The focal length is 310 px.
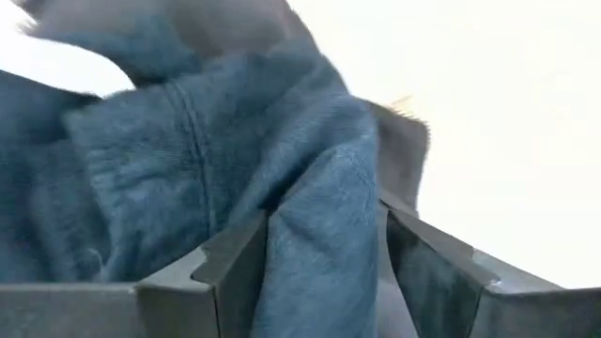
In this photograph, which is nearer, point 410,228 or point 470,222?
point 410,228

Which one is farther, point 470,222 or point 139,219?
point 470,222

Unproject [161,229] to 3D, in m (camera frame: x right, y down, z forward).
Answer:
(-0.046, 0.018, 0.097)

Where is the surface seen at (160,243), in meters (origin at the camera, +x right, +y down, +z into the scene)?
(-0.046, 0.023, 0.097)

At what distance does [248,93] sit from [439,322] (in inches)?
3.64

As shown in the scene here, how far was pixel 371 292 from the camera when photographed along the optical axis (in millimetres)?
100

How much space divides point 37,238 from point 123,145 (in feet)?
0.134

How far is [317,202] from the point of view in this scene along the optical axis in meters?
0.094

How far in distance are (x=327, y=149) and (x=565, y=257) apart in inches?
12.36

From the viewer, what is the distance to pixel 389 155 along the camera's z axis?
215mm

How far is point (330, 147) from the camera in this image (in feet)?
0.345

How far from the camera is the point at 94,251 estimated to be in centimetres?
9.7

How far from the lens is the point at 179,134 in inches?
3.89

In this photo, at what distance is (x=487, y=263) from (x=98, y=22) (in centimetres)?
13.3

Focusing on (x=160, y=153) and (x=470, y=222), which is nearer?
(x=160, y=153)

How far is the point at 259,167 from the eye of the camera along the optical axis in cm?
10.7

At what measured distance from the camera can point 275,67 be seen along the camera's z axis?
0.382 ft
